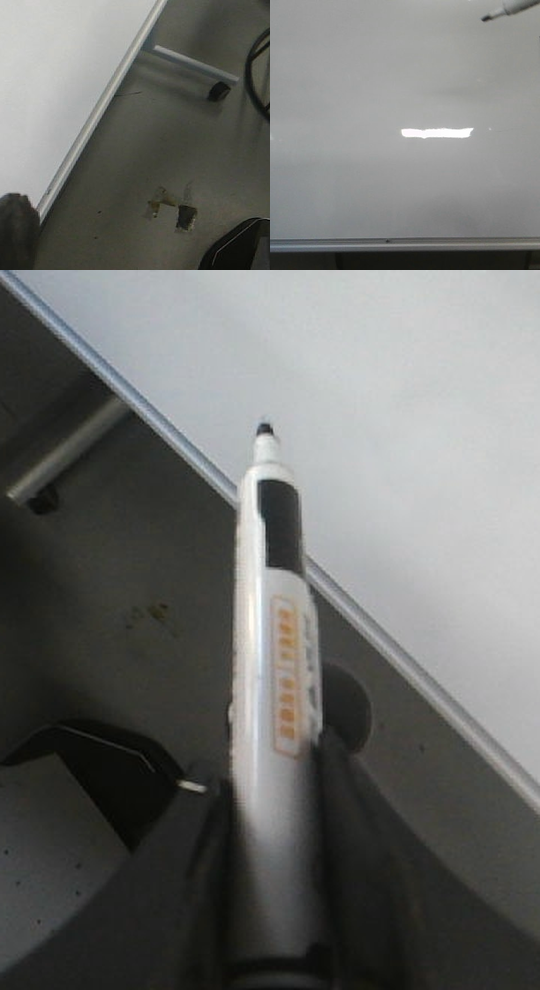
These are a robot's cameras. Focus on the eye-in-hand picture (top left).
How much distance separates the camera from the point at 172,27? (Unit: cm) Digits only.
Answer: 137.0
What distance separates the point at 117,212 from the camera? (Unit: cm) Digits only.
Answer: 113.7
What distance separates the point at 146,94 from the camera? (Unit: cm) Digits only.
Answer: 127.9
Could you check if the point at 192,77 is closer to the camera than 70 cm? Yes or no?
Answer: No
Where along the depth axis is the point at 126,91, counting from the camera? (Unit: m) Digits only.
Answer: 1.283
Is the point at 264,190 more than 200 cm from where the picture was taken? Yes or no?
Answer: No
